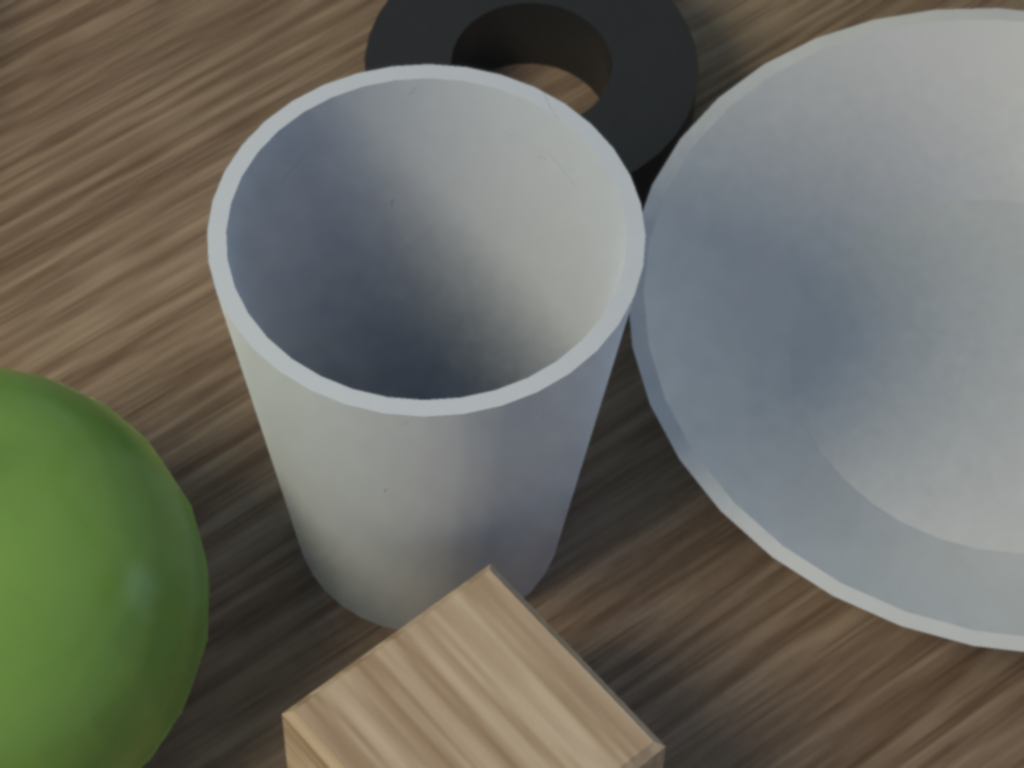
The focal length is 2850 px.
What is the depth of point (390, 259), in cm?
50.6
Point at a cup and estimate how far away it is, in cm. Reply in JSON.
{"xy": [426, 298], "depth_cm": 51.6}
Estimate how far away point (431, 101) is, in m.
0.479
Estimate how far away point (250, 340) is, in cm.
44.5
